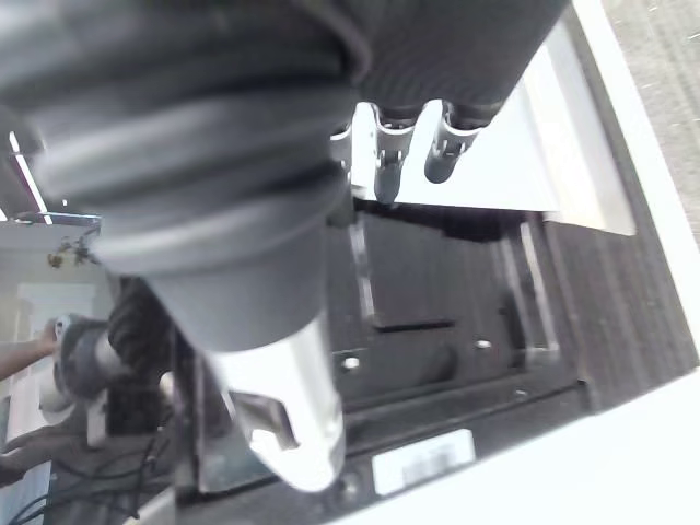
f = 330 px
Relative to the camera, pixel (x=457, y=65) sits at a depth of 6.6 centimetres.
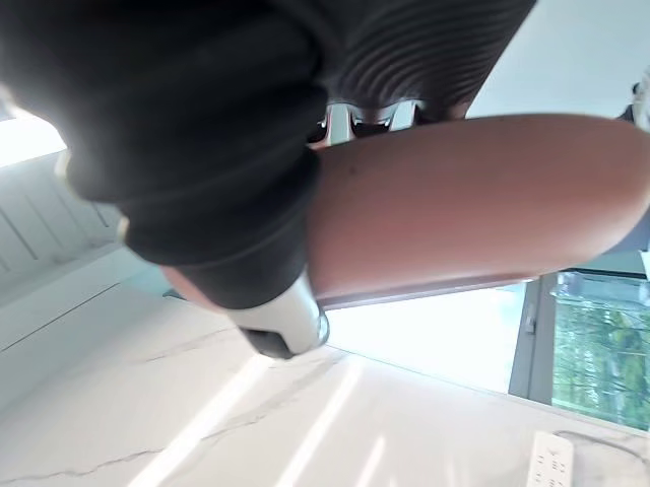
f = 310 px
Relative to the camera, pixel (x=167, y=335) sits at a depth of 102.8 centimetres.
